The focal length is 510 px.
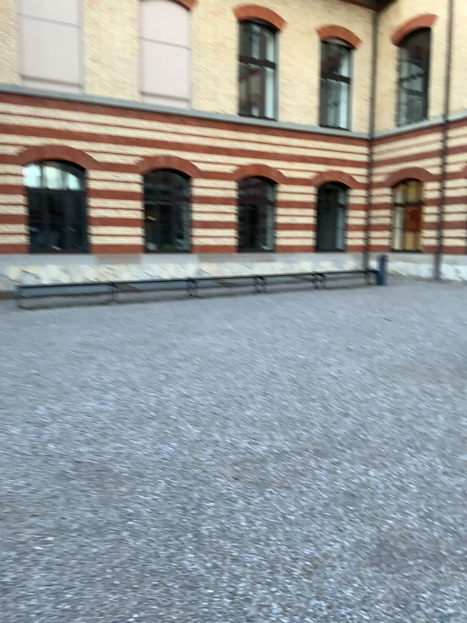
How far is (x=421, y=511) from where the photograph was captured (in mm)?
2916

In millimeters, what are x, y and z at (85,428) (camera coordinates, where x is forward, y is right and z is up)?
(4113, -1180, -990)

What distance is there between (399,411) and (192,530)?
2474mm

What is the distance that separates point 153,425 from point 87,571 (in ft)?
6.01

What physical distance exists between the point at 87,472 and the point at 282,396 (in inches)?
83.4

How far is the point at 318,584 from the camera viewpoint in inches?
91.7

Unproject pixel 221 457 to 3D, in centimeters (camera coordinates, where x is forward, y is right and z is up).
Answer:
(360, -8, -107)

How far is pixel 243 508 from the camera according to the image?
2924mm

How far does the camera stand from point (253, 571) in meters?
2.40

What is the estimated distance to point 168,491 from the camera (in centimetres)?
312

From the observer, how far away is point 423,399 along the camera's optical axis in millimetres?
4809

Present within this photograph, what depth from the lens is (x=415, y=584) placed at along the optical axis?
2.32 m

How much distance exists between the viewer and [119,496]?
306 cm

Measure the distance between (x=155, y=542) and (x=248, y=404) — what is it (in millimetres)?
2212

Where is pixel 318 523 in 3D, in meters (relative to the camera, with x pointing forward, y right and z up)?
(2.78, 0.47, -1.18)

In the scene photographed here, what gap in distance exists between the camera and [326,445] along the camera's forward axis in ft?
12.5
